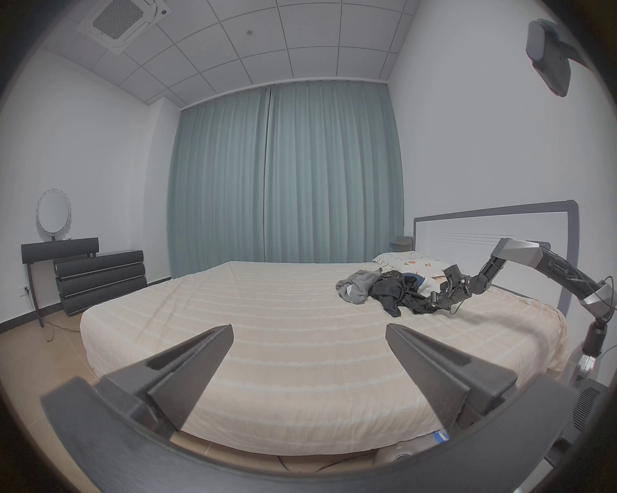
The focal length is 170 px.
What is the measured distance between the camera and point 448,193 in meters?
1.024

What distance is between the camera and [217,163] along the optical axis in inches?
77.11

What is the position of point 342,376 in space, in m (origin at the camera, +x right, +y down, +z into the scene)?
(0.075, 0.286, 0.304)

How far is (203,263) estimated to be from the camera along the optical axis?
6.881 ft

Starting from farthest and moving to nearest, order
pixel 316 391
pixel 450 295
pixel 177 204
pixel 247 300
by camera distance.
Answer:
pixel 177 204, pixel 247 300, pixel 450 295, pixel 316 391

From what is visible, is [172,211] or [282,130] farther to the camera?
[172,211]

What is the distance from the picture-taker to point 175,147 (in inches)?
78.15

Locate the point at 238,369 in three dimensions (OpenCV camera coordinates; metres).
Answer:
(-0.160, 0.284, 0.311)

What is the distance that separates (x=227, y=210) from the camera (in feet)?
6.565

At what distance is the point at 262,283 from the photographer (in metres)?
0.976

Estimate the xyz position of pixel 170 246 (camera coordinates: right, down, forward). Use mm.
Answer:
(-2112, 1, 2120)

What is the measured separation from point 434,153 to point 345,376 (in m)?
1.711

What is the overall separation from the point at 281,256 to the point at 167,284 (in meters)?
1.296

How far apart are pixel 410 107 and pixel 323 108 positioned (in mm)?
1076

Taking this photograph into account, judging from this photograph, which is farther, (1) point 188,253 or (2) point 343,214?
(1) point 188,253

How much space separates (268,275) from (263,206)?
109.1cm

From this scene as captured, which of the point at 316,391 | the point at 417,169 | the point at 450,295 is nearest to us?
the point at 316,391

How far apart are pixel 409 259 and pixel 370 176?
116.2cm

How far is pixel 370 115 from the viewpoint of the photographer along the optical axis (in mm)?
1753

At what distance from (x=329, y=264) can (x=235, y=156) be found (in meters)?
1.826

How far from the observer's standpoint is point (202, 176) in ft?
6.522

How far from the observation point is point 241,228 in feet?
6.579

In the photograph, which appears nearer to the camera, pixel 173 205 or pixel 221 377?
pixel 221 377
